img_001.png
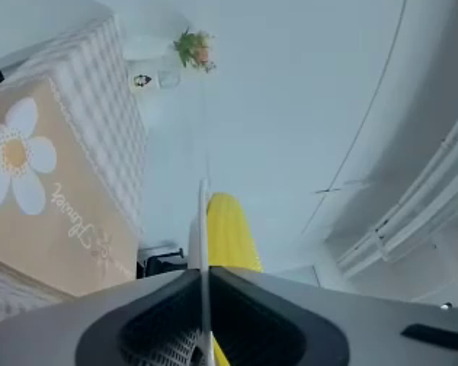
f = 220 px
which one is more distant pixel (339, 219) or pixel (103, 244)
pixel (339, 219)
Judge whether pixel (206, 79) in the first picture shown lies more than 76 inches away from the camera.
no
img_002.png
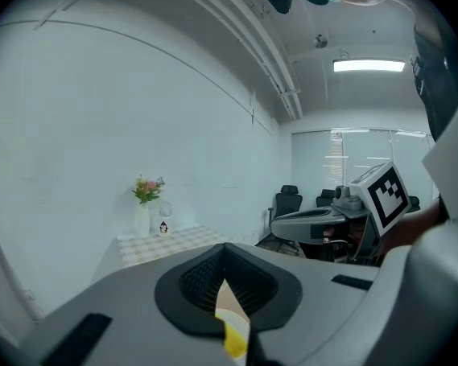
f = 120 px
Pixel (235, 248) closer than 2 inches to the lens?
no
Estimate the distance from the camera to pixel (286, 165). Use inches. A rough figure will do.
87 inches
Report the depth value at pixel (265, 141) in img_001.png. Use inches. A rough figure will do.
48 inches
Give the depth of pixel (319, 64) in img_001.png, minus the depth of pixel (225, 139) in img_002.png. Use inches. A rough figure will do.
-10 inches
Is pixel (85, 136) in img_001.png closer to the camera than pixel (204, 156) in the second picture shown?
yes
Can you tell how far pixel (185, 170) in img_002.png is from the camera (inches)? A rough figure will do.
34 inches
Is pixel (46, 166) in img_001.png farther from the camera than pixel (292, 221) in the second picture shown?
yes
